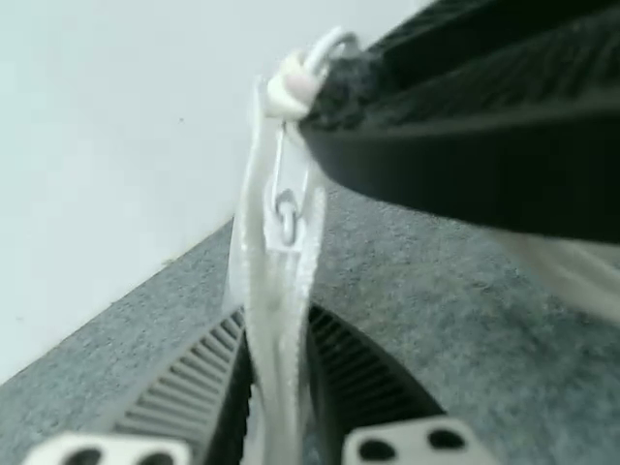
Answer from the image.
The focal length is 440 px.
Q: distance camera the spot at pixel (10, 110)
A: about 37.3 cm
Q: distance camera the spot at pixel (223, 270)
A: about 44.0 cm
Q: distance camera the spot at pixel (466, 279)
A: about 31.3 cm
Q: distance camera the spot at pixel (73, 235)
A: about 42.8 cm
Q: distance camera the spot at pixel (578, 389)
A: about 22.5 cm
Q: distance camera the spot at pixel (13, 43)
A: about 36.4 cm
